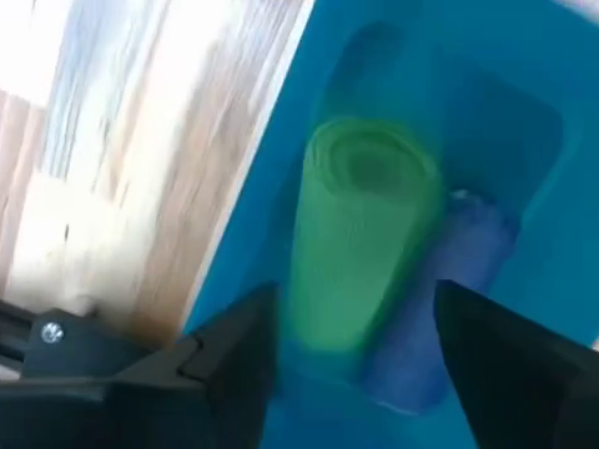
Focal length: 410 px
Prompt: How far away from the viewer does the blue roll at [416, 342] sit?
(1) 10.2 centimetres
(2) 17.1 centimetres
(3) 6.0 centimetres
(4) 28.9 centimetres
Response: 2

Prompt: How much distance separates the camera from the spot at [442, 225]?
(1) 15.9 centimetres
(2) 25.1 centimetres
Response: 1

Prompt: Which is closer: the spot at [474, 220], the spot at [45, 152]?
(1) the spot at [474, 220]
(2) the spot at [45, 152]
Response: 1

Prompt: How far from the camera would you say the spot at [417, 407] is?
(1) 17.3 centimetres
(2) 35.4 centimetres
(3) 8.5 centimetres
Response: 1

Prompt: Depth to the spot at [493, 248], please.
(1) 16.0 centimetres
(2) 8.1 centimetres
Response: 1

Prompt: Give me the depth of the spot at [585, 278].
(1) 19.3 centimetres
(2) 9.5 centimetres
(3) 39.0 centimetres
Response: 1

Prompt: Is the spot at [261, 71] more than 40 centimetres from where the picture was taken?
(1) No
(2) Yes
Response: 1

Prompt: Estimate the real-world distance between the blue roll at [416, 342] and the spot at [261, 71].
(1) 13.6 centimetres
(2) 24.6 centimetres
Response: 1

